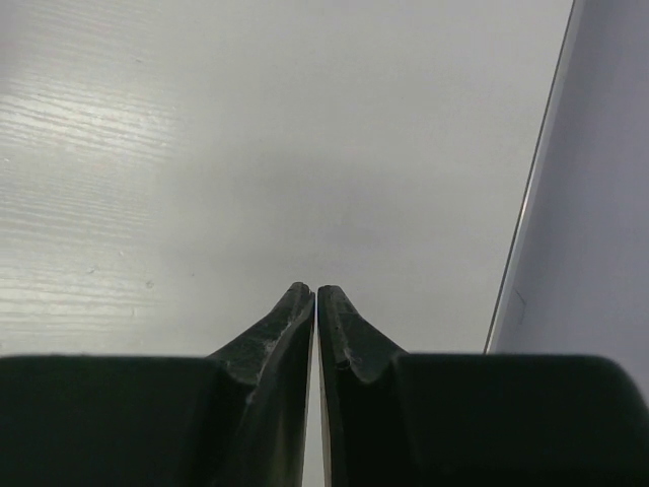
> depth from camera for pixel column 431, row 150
11.0 inches
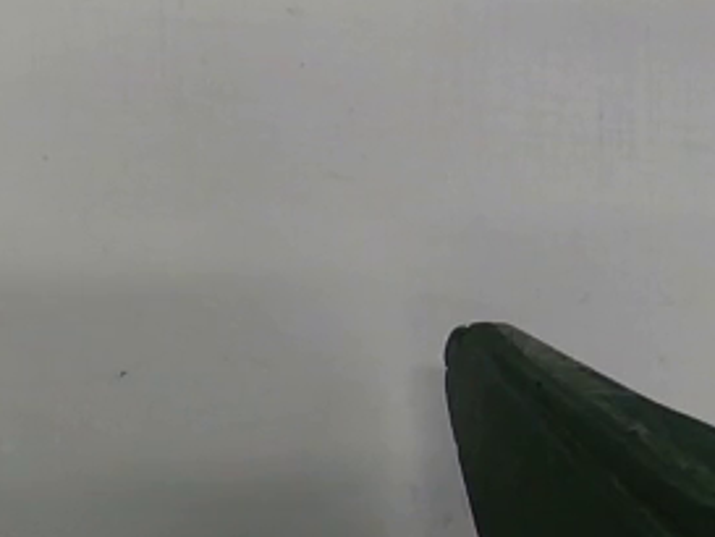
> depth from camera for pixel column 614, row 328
7.5 inches
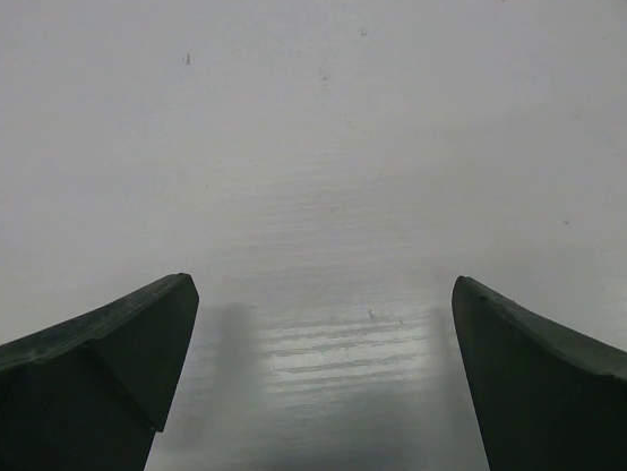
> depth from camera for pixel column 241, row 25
9.2 inches
